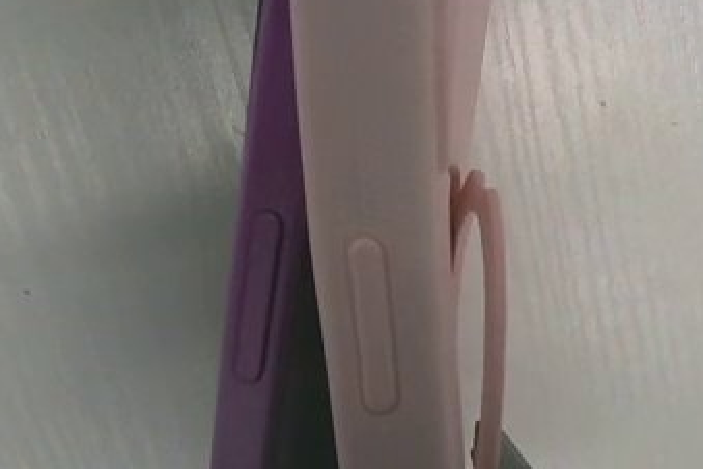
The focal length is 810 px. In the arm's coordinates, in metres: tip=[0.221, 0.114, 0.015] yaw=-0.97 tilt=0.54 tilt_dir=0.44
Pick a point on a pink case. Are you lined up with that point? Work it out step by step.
Pink case: pixel (376, 152)
Where the gripper would land: (443, 444)
Gap right in the image ≈ -0.011 m
Gap up in the image ≈ 0.061 m
Image right, in the arm's axes = (cos(yaw), sin(yaw)) = (cos(-0.97), sin(-0.97)) = (0.565, -0.825)
Image up, in the arm's axes = (-sin(yaw), cos(yaw)) = (0.825, 0.565)
Move = gap right × image right + gap up × image up = -0.011 × (0.565, -0.825) + 0.061 × (0.825, 0.565) = (0.044, 0.044) m
Target = tip + move = (0.221, 0.114) + (0.044, 0.044) = (0.265, 0.158) m
Distance to move = √(0.044² + 0.044²) = 0.062 m
Lined up (within 0.02 m)? 0.062 ≥ 0.02, so no
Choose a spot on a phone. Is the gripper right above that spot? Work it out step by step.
Phone: pixel (258, 318)
Where the gripper would land: (443, 444)
Gap right in the image ≈ -0.024 m
Gap up in the image ≈ 0.042 m
Image right, in the arm's axes = (cos(yaw), sin(yaw)) = (cos(-0.97), sin(-0.97)) = (0.565, -0.825)
Image up, in the arm's axes = (-sin(yaw), cos(yaw)) = (0.825, 0.565)
Move = gap right × image right + gap up × image up = -0.024 × (0.565, -0.825) + 0.042 × (0.825, 0.565) = (0.021, 0.044) m
Target = tip + move = (0.221, 0.114) + (0.021, 0.044) = (0.242, 0.158) m
Distance to move = √(0.021² + 0.044²) = 0.049 m
Lined up (within 0.02 m)? 0.049 ≥ 0.02, so no
